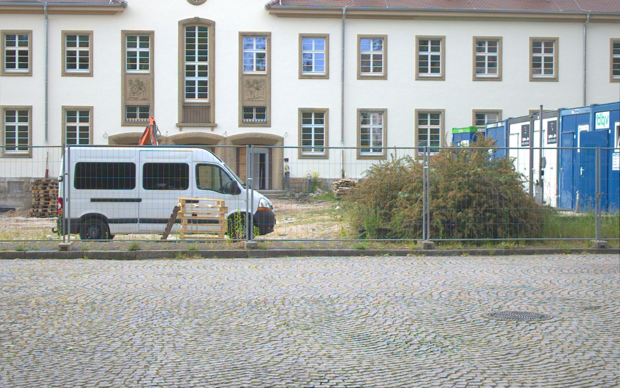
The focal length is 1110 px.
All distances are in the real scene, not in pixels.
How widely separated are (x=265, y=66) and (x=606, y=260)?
37.9 metres

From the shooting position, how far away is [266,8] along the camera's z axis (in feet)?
182

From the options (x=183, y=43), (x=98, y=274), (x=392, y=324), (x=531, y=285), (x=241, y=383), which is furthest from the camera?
(x=183, y=43)

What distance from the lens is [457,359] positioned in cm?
906

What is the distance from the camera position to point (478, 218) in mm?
22499

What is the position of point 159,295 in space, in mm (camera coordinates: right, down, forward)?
(-1791, 1254, 13302)

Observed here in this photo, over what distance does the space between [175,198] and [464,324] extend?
54.3ft

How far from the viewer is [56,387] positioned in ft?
25.2

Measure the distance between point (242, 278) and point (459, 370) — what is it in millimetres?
7390

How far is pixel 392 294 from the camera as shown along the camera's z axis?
13.4 metres

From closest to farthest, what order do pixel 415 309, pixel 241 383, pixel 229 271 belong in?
pixel 241 383
pixel 415 309
pixel 229 271

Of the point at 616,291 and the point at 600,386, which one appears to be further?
the point at 616,291

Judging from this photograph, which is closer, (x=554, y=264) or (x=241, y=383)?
(x=241, y=383)

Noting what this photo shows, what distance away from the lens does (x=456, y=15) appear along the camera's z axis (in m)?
56.0

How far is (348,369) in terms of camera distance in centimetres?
854

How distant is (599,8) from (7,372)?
5194 centimetres

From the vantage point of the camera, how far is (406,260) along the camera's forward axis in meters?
18.4

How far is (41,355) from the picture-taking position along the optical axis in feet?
29.8

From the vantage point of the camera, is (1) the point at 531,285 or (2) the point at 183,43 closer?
(1) the point at 531,285

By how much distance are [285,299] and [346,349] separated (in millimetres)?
3439

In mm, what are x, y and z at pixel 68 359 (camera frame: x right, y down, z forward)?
(-1920, 1350, 8884)

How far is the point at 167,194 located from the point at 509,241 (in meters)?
8.66

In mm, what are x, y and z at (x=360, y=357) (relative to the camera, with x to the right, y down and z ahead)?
(434, 1370, 9105)
